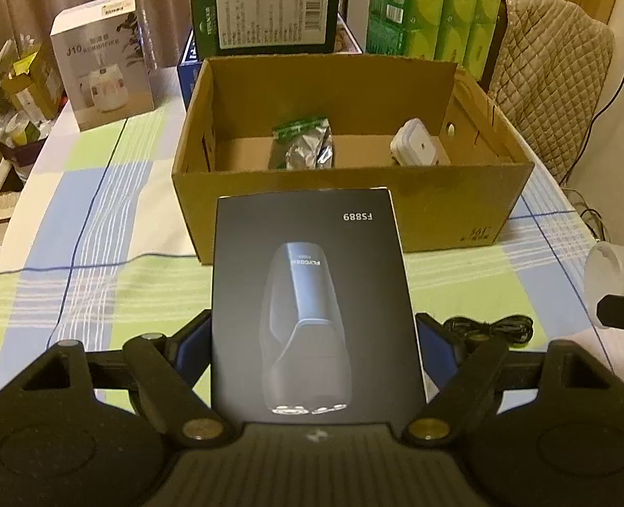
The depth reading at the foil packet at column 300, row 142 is 45.5 centimetres.
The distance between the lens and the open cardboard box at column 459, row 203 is 35.5 centimetres.
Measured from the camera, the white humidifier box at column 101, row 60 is 45.2 centimetres away.
